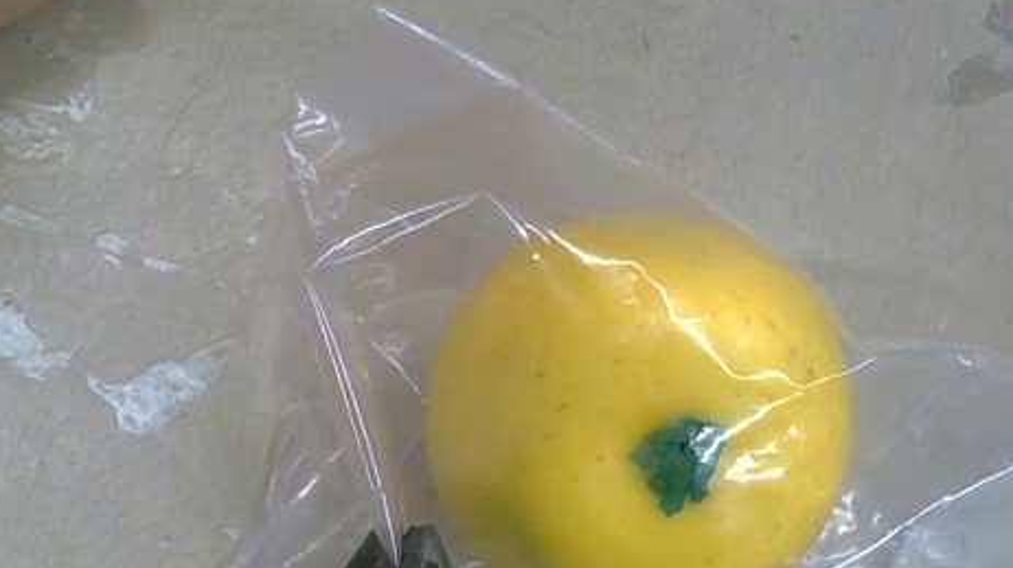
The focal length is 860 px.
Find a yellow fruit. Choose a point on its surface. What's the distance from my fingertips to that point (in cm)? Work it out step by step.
Where the fingertips would meet: at (402, 546), depth ≈ 14.8 cm
Yellow fruit: at (641, 437), depth ≈ 13.4 cm
Forward = object depth − fingertip depth = 13.4 − 14.8 = -1.4 cm
Right of the fingertips ≈ 3.8 cm
Down from the fingertips ≈ -1.9 cm
Total distance = √(forward² + right² + down²) = √((-1.4)² + 3.8² + (-1.9)²) = 4.5 cm
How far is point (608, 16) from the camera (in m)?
0.22
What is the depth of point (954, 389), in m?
0.24
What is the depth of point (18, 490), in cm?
17.4
